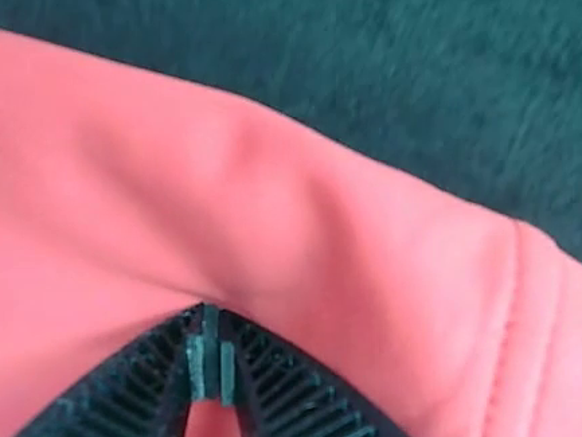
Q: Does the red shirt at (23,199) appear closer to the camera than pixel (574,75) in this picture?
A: Yep
